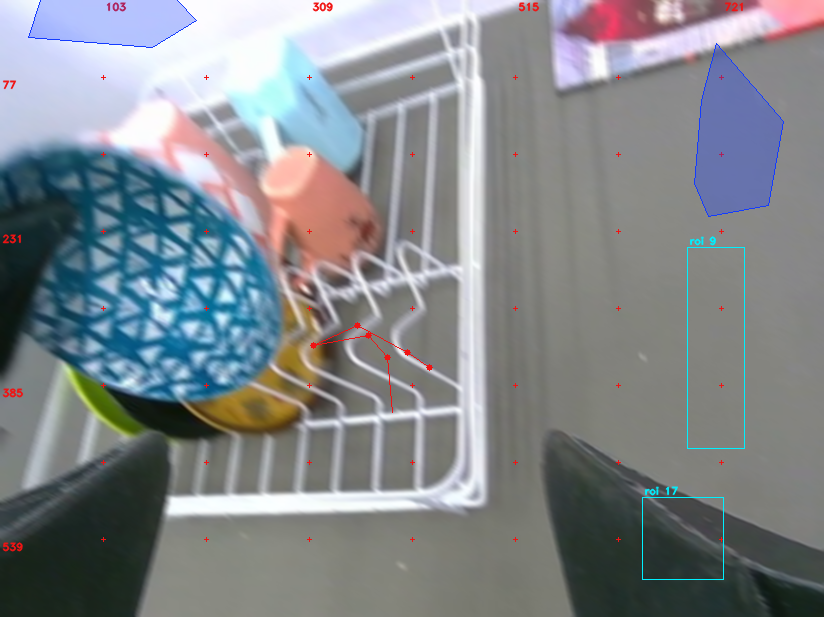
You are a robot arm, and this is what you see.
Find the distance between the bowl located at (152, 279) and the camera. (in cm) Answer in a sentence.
That's 28.6 centimeters.
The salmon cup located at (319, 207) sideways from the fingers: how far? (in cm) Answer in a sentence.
It's 3.3 centimeters left.
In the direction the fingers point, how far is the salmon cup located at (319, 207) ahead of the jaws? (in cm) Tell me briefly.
30.3 centimeters forward.
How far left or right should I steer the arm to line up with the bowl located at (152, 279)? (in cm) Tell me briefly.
About 9.4 centimeters left, I think.
